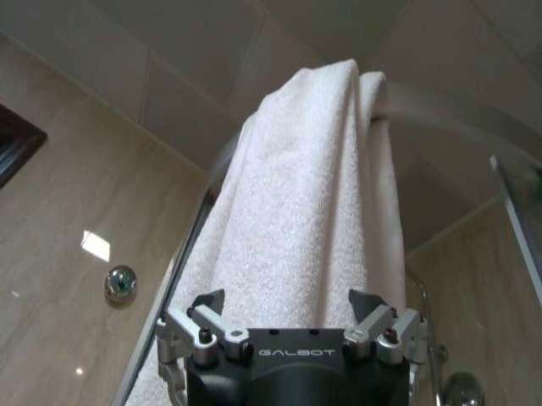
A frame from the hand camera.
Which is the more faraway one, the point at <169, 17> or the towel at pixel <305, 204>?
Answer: The point at <169, 17>
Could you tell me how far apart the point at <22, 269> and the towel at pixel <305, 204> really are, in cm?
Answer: Approx. 90.7 cm
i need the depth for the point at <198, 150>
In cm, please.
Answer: Approx. 110.8 cm
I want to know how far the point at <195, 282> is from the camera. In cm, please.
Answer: Approx. 32.0 cm
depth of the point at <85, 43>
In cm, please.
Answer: Approx. 96.8 cm
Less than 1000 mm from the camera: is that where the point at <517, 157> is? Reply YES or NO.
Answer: YES
